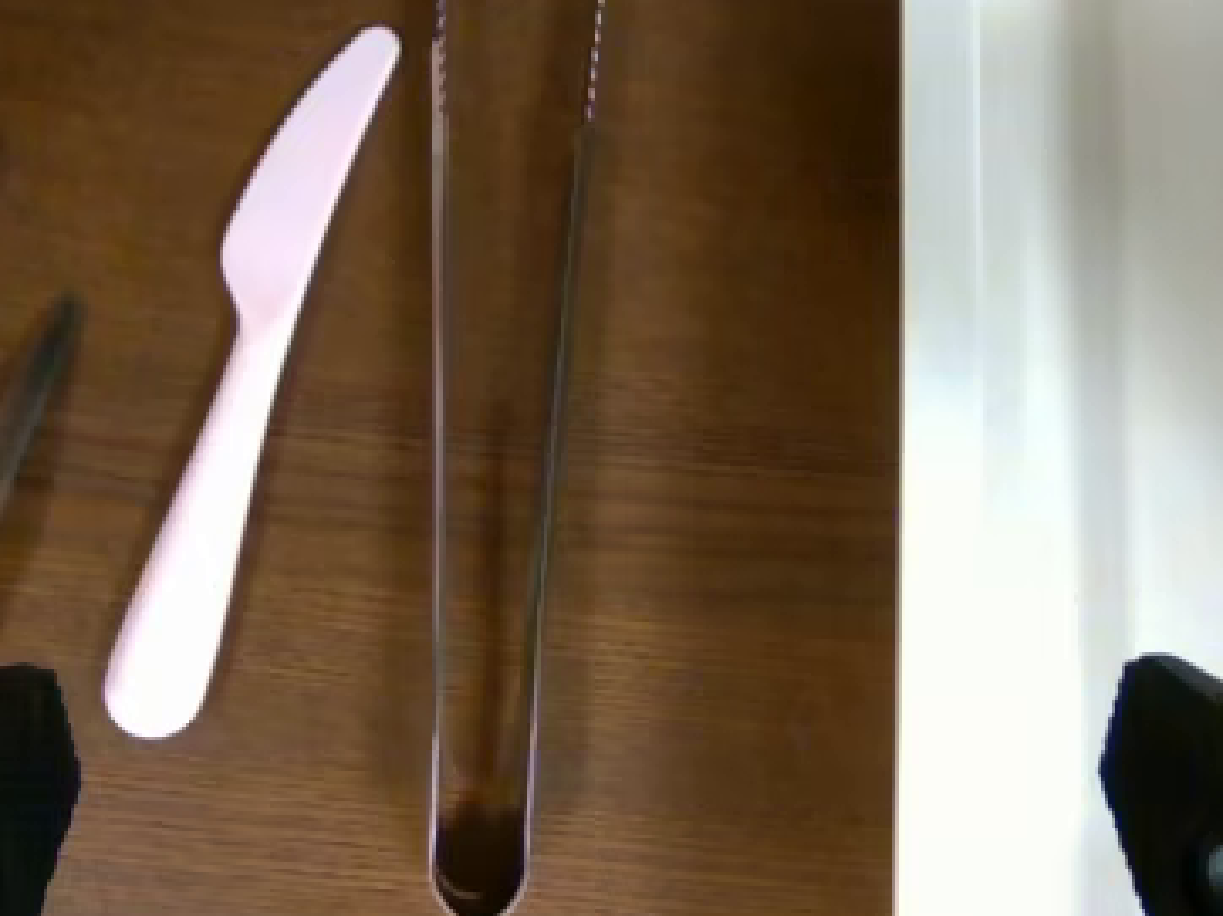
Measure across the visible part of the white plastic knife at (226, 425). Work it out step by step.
Actual size ≈ 16.4 cm
Opposite edges: (134, 735), (338, 55)
Apparent size = √((338 − 134)² + (735 − 55)²) = 710 px
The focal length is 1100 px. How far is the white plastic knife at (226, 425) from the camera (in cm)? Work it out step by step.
Distance from the camera = focal length × actual size ÷ apparent size = 1100 × 16.4 ÷ 710 = 25.4 cm
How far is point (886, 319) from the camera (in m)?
0.277
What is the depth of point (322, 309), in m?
0.262
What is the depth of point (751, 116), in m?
0.283
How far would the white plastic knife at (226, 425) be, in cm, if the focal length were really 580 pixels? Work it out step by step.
Distance from the camera = focal length × actual size ÷ apparent size = 580 × 16.4 ÷ 710 = 13.4 cm
